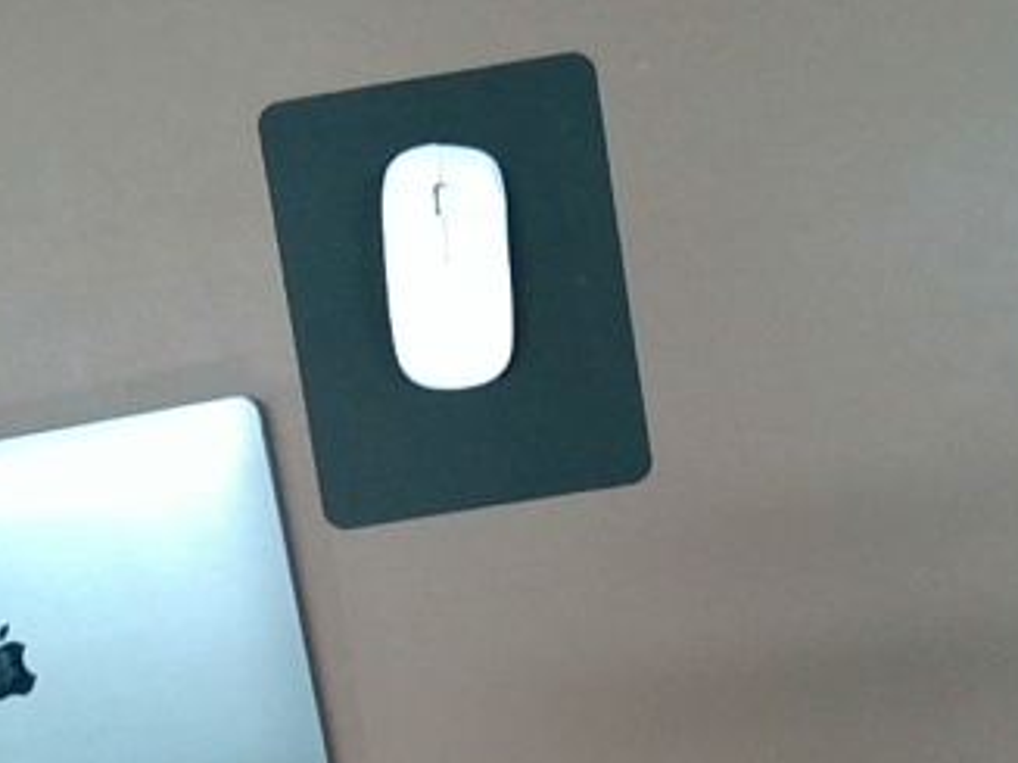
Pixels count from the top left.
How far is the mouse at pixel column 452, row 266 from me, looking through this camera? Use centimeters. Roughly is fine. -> Approx. 56 centimeters.
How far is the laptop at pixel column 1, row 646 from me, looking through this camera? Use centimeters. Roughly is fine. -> Approx. 60 centimeters.
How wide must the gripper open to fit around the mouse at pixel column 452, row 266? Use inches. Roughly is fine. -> Approx. 2 inches.
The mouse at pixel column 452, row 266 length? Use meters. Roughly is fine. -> Approx. 0.11 meters.
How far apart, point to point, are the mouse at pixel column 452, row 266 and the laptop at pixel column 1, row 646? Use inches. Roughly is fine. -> Approx. 11 inches.
